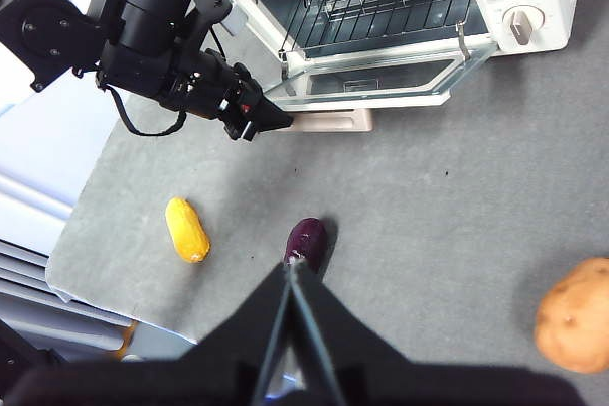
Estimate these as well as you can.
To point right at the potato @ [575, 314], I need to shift 207 millimeters right and 139 millimeters down.
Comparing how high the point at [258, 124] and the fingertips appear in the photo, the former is higher.
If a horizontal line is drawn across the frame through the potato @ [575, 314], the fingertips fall above it.
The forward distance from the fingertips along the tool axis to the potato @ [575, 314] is 162 millimeters.
